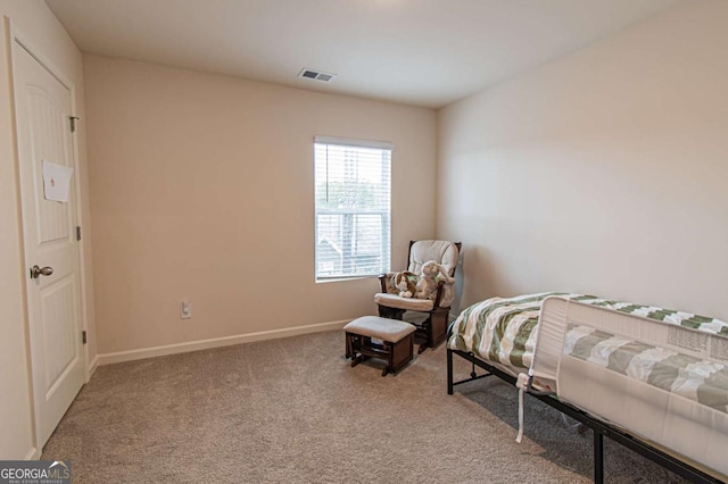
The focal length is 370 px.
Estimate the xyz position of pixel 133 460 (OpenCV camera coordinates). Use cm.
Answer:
(-120, 114, 191)

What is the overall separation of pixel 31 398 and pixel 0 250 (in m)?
0.80

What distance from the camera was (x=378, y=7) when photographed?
7.47ft

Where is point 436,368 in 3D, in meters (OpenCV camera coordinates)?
(0.60, 1.05, 3.03)

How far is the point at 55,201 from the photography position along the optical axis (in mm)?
2293

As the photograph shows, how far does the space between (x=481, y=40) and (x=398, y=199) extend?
197 centimetres

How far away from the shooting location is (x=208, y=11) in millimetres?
2326

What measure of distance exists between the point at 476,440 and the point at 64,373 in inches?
102

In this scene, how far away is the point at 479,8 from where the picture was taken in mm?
2293

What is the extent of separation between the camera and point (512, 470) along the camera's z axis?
1.82 meters

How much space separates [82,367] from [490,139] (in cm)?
404

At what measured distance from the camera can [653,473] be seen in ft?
5.83

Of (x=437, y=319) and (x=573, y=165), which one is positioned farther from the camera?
(x=437, y=319)

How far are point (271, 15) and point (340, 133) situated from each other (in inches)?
64.4

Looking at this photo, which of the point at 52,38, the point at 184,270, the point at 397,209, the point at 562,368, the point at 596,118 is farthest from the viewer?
the point at 397,209

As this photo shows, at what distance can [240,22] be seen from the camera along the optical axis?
2.45 metres

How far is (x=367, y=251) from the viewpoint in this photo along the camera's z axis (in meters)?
4.25

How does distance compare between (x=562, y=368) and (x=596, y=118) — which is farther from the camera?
(x=596, y=118)

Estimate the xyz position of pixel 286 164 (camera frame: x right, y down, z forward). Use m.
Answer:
(-0.79, -0.79, 3.70)

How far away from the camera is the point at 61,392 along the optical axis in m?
2.29

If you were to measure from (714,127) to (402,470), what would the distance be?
259 cm

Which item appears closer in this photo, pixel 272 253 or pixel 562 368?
pixel 562 368

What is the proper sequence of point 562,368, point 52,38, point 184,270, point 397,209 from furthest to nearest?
point 397,209
point 184,270
point 52,38
point 562,368
